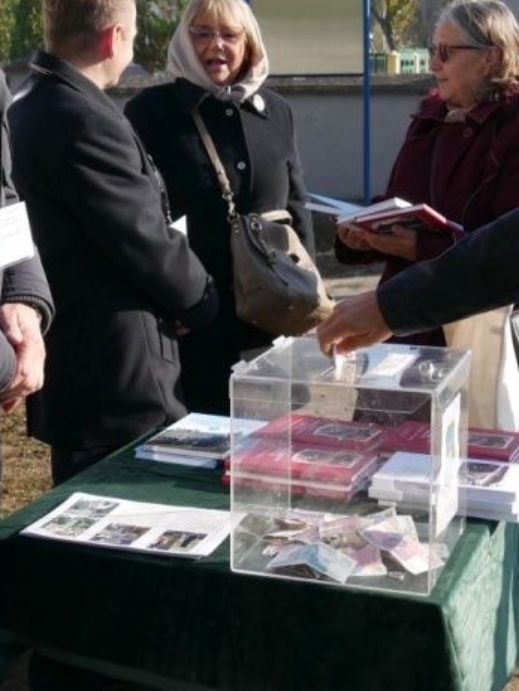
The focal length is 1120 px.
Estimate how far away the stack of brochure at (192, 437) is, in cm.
259.2
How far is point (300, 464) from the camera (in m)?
2.004
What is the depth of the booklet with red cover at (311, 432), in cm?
199.4
